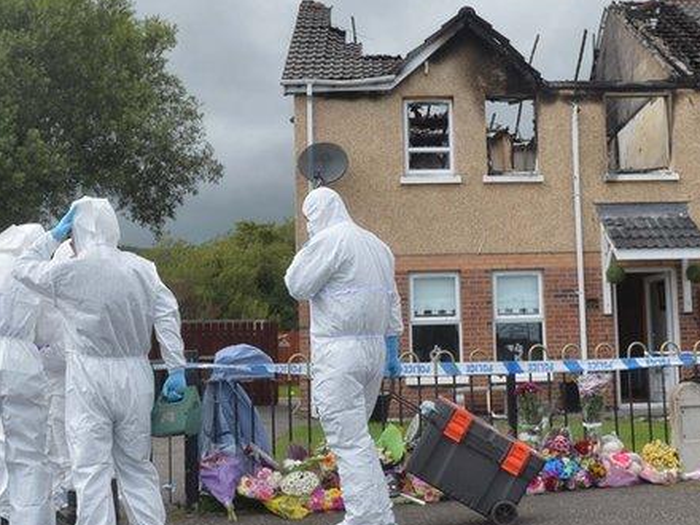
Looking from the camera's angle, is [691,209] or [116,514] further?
[691,209]

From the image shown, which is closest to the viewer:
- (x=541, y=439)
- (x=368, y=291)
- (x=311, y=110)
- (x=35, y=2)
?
(x=368, y=291)

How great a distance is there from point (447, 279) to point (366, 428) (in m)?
9.73

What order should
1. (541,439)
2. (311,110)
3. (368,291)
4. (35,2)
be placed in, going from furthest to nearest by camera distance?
(35,2), (311,110), (541,439), (368,291)

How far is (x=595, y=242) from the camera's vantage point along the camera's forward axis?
15.4m

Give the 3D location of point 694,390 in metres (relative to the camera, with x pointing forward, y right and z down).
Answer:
(7.61, 2.76, 1.03)

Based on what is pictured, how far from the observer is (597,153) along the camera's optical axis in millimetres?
15628

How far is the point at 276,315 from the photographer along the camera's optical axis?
47.8 m

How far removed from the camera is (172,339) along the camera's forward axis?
5716 millimetres

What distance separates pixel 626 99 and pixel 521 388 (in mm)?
11446

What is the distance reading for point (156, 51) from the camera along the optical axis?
21.8 meters

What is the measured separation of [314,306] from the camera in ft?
19.4

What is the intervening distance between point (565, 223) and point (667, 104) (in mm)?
2670

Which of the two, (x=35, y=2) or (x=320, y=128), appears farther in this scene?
(x=35, y=2)

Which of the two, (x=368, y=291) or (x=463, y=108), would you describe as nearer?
(x=368, y=291)

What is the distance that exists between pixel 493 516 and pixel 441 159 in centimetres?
1006

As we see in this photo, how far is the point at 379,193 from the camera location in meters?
15.2

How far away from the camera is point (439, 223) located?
50.0ft

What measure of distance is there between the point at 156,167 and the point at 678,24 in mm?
11146

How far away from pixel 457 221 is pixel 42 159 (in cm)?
766

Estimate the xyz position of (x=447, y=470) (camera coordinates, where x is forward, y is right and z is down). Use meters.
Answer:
(6.12, 0.63, 1.34)

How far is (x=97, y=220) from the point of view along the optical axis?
547cm

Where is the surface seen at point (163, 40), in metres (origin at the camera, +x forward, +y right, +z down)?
(21.74, -4.29, -5.09)
